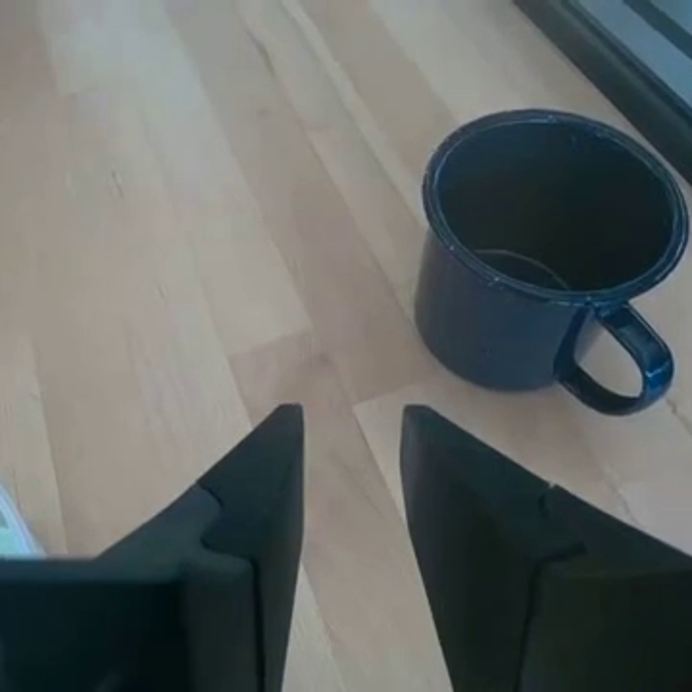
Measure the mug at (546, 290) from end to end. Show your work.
Real size ≈ 12.5 cm
Opposite edges: (536, 389), (566, 112)
Apparent size = √((566 - 536)² + (389 - 112)²) = 279 px
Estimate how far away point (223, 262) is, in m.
0.347
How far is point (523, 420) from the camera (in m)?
0.296
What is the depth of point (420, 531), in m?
0.094
